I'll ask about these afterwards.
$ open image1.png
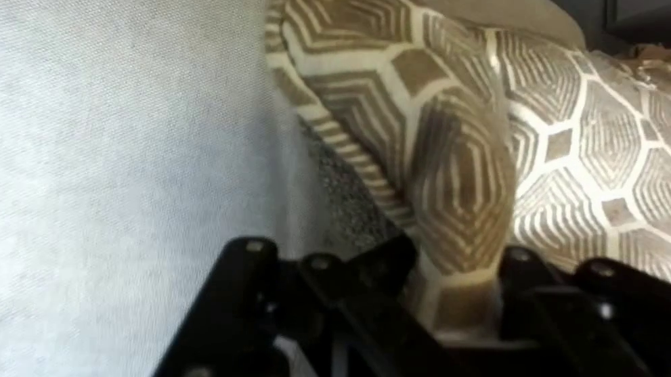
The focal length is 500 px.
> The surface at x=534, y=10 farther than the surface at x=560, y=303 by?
Approx. 0.309 m.
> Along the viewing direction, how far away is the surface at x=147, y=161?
Approx. 0.245 m.
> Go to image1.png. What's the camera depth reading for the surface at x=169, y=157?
Approx. 0.250 m.
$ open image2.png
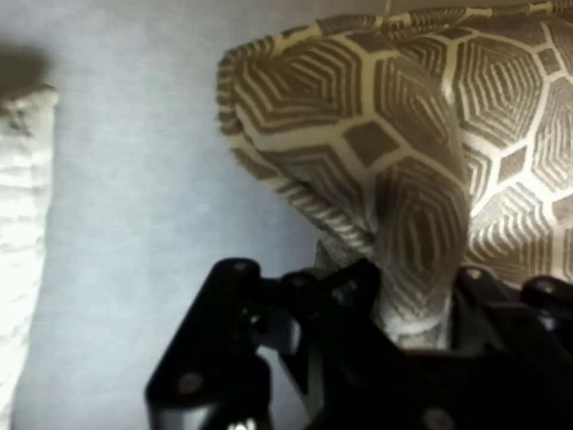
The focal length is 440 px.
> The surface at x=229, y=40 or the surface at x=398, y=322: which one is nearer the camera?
The surface at x=398, y=322.
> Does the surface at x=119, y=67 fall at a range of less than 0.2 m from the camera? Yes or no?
No.
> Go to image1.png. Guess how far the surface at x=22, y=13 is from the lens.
Approx. 0.226 m.
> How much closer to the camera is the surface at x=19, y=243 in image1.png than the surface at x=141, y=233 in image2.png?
0.160 m.
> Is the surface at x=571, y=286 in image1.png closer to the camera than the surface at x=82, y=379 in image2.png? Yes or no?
Yes.
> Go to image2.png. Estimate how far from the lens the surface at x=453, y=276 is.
Approx. 0.120 m.
